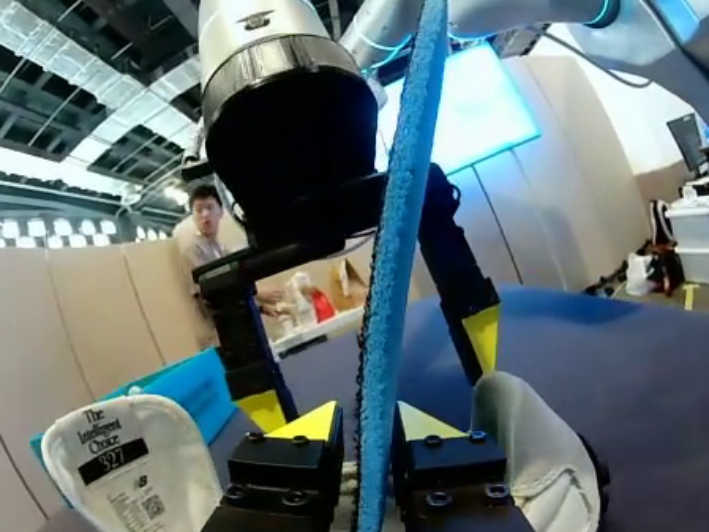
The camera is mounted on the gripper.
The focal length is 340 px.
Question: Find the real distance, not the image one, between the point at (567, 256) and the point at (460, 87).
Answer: 4.5 feet.

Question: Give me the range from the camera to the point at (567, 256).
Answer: 6.7 feet.

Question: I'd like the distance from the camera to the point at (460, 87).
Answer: 5.4 feet.

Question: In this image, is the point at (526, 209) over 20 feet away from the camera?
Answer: No.

